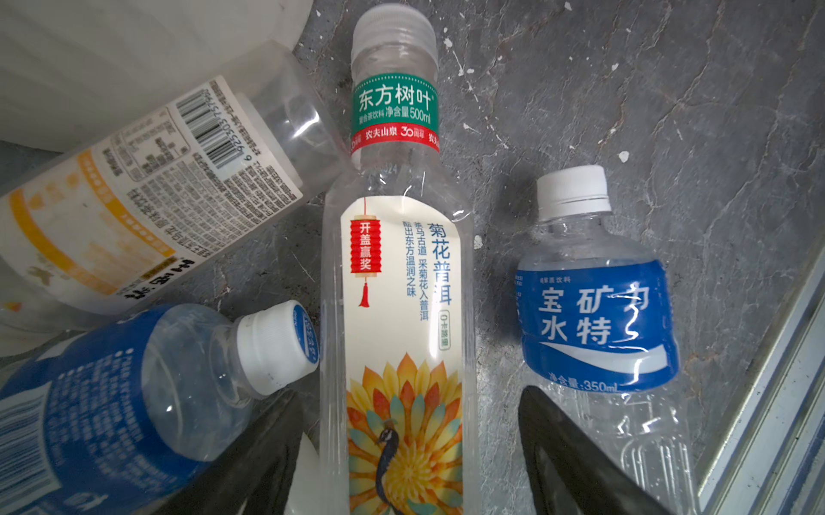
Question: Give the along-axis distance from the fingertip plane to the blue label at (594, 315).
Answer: 2.7 cm forward.

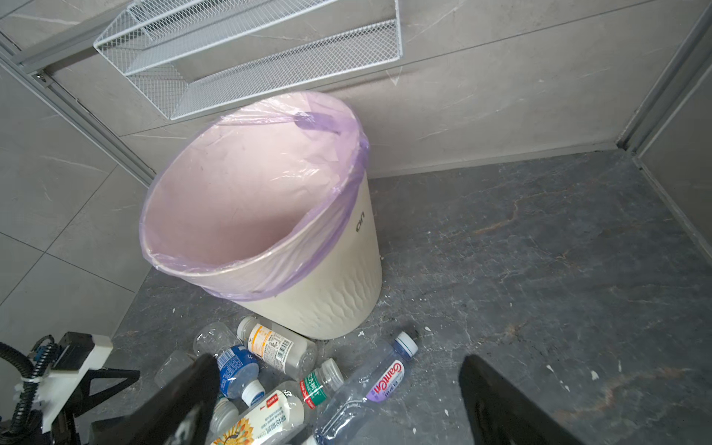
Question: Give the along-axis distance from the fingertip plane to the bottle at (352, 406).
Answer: 13.6 cm forward.

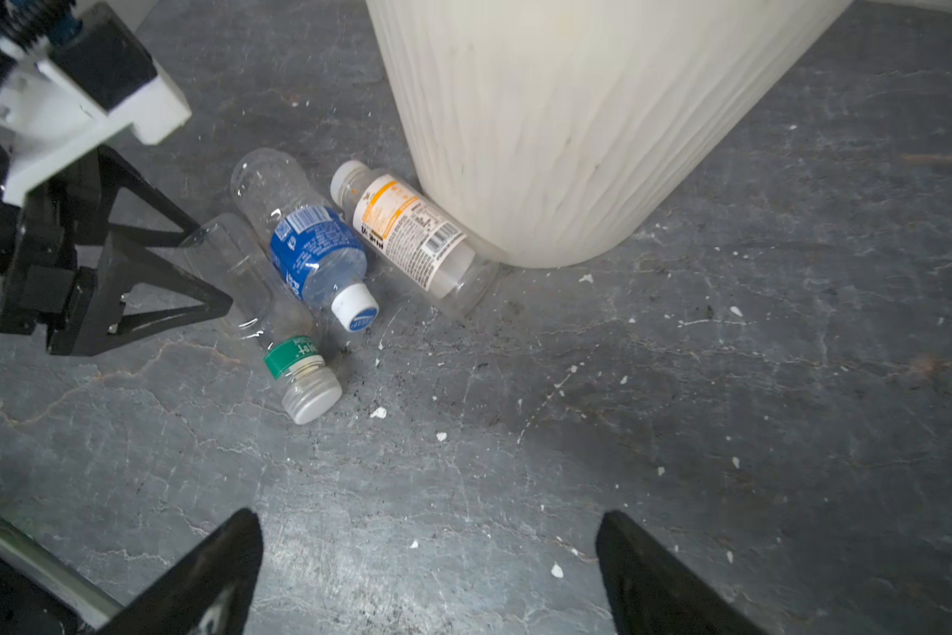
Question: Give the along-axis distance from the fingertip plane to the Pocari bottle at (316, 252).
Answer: 19.1 cm forward.

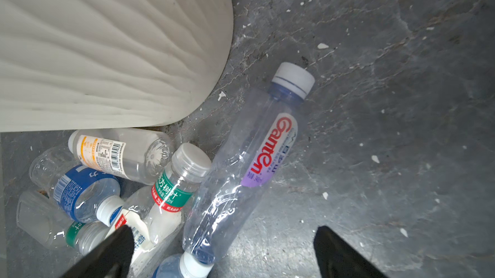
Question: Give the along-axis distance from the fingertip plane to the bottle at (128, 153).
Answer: 10.6 cm forward.

